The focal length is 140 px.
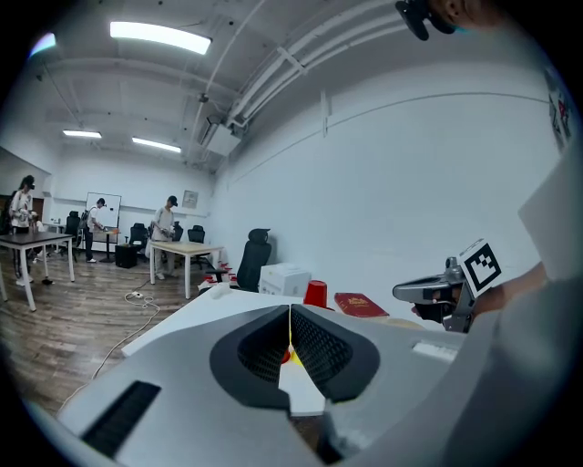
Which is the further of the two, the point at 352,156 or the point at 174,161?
the point at 174,161

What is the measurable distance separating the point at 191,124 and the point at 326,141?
11.232 ft

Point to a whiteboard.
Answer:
(110,216)

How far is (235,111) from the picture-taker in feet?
5.16

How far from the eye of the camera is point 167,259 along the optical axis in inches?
91.47

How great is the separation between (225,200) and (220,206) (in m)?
0.37

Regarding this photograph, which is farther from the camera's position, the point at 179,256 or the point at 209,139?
the point at 179,256

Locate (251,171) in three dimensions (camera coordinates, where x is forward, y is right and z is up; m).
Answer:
(2.159, -0.659, 1.091)

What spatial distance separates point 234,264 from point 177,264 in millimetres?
2266

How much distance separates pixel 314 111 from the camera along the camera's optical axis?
1.24 m

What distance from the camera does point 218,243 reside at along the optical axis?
124.82 inches

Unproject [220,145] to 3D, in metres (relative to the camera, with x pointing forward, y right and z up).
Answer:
(2.454, -1.493, 1.925)

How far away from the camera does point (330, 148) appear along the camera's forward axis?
42.40 inches

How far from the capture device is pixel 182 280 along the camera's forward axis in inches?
90.76

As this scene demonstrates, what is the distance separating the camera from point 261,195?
182.6 cm

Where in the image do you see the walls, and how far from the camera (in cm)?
(411,181), 63.8 cm

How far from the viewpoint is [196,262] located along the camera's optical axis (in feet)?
11.43

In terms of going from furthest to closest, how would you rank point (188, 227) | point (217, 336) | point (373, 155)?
point (188, 227) → point (373, 155) → point (217, 336)

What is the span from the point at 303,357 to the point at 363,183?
1.03 metres
